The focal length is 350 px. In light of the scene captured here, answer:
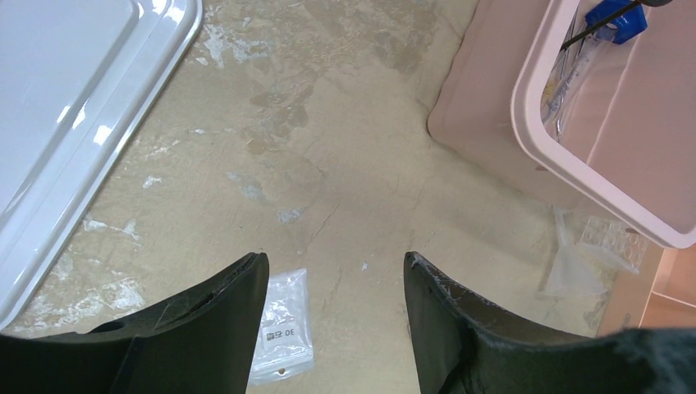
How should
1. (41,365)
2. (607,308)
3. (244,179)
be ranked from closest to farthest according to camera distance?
(41,365)
(244,179)
(607,308)

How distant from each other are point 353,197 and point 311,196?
3.9 centimetres

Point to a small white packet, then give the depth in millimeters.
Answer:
(283, 332), 306 millimeters

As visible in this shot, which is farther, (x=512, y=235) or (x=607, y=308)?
(x=607, y=308)

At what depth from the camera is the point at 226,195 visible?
0.921 ft

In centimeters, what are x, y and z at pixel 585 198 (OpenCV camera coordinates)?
(16.2, -0.2, 24.4)

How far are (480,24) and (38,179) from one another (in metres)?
0.36

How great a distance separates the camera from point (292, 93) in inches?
11.47

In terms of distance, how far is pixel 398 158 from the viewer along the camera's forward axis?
333mm

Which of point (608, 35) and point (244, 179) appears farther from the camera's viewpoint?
point (608, 35)

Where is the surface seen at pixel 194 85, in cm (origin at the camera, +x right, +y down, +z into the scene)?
(-12.0, -8.7, 26.5)

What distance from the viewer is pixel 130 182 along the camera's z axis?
25.6cm

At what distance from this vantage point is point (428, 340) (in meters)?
0.10

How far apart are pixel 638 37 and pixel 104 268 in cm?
54.7

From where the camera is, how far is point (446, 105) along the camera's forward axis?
302 millimetres

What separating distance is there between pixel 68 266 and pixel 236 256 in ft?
0.38

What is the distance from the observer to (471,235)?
37.3 cm

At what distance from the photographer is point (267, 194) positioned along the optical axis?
292 mm
